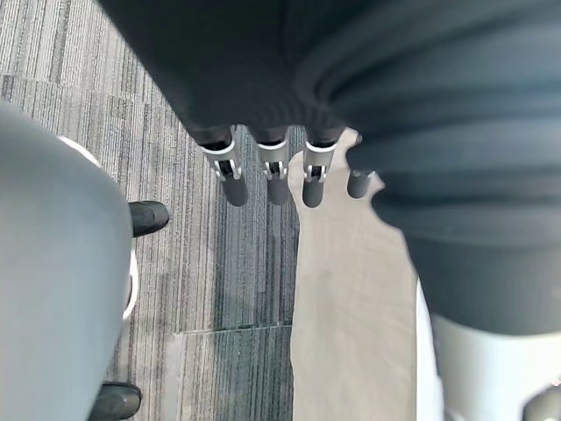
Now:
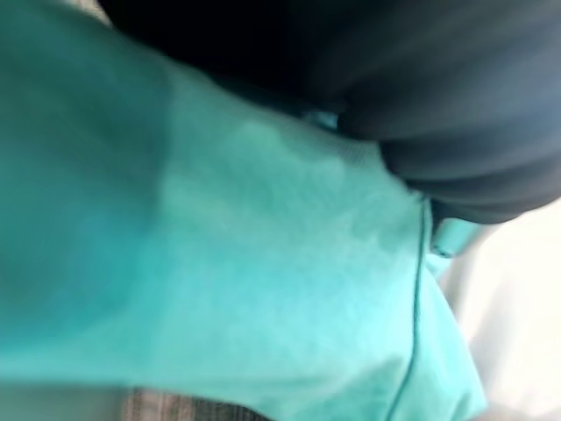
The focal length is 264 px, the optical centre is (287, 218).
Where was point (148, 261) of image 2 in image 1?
out of view
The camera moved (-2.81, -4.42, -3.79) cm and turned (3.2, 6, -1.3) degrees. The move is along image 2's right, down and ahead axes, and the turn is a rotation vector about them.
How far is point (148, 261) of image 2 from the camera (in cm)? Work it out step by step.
In image 1: out of view, so can't triangulate
Estimated depth ≈ 6.2 cm
